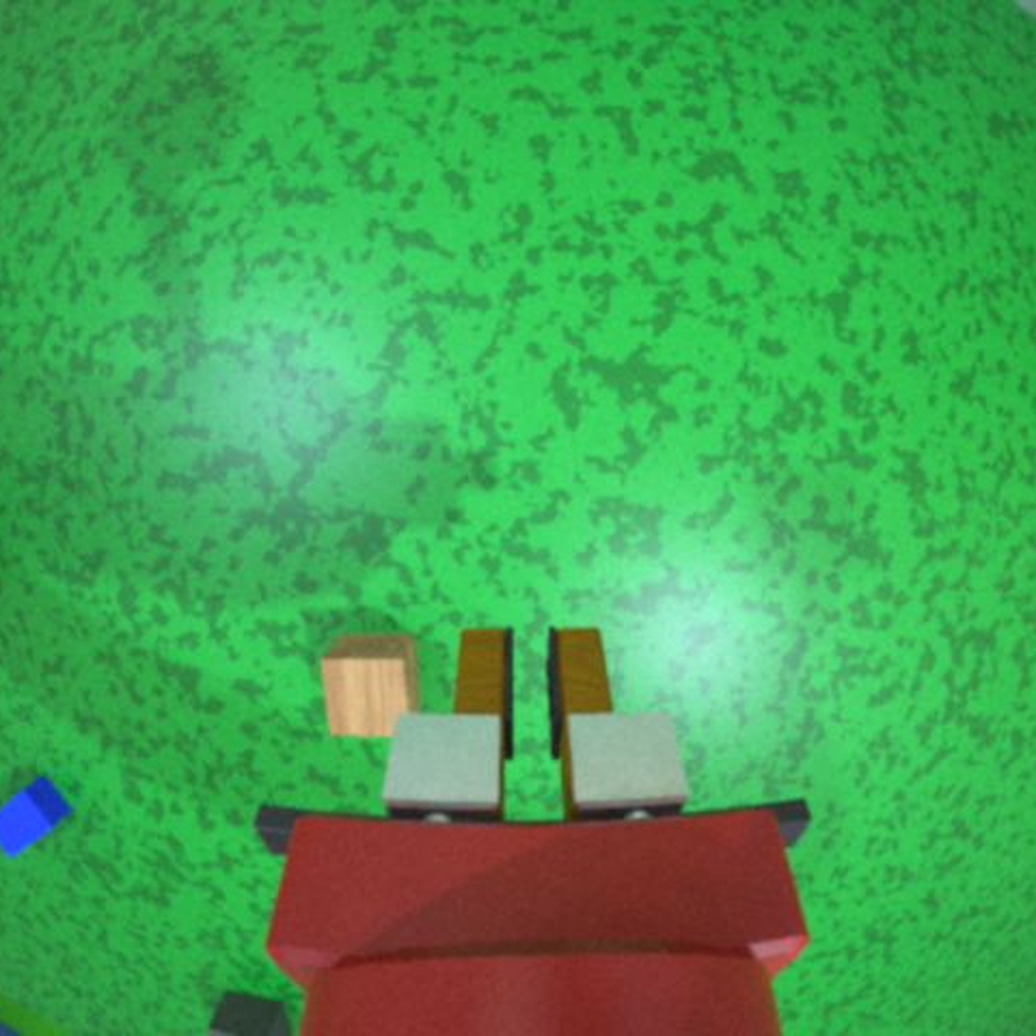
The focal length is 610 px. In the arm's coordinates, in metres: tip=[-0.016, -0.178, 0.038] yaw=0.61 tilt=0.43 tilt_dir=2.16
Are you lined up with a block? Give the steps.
Block: at (29, 816)
Going straight down, the gripper lands at: (521, 569)
Error right in the picture: about -0.278 m
Error up in the picture: about -0.147 m
Picture right, in the arm's axes = (cos(yaw), sin(yaw)) = (cos(0.61), sin(0.61)) = (0.820, 0.573)
Picture up, in the arm's axes = (-sin(yaw), cos(yaw)) = (-0.573, 0.820)
Move = error right * picture right + error up * picture up = -0.278 * (0.820, 0.573) + (-0.147) * (-0.573, 0.820) = (-0.144, -0.280) m
Goal = tip + move = (-0.016, -0.178) + (-0.144, -0.280) = (-0.160, -0.458) m
Length of the move = sqrt((-0.144)^2 + (-0.280)^2) = 0.315 m
Lined up (within 0.02 m)? 0.315 >= 0.02, so no
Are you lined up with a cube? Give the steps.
Cube: at (370, 683)
Going straight down, the gripper lands at: (521, 569)
Error right in the picture: about -0.057 m
Error up in the picture: about -0.038 m
Picture right, in the arm's axes = (cos(yaw), sin(yaw)) = (cos(0.61), sin(0.61)) = (0.820, 0.573)
Picture up, in the arm's axes = (-sin(yaw), cos(yaw)) = (-0.573, 0.820)
Move = error right * picture right + error up * picture up = -0.057 * (0.820, 0.573) + (-0.038) * (-0.573, 0.820) = (-0.025, -0.064) m
Goal = tip + move = (-0.016, -0.178) + (-0.025, -0.064) = (-0.041, -0.242) m
Length of the move = sqrt((-0.025)^2 + (-0.064)^2) = 0.069 m
Lined up (within 0.02 m)? 0.069 >= 0.02, so no
